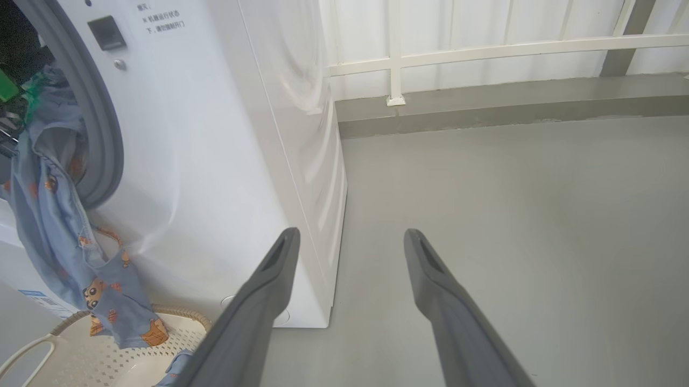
Is the surface at (381, 168) at less than 130 centimeters from the camera?
=> Yes
What distance separates the surface at (381, 168) from the surface at (227, 186)? (Unit: cm) Digits only.
=> 64.3
Which of the surface at (135, 140) and the surface at (588, 196) is at the greater distance from the camera?
=> surface at (588, 196)
How much distance separates the camera from the surface at (366, 276)? (Unit: cm) Digits only.
=> 53.8
Depth estimate for the surface at (227, 186), please. (Unit: cm) Digits only.
=> 25.8
Not the pixel distance, the real one: how far is the surface at (588, 196) from the surface at (170, 60)? (Unit: cm) Digits only.
=> 79.9
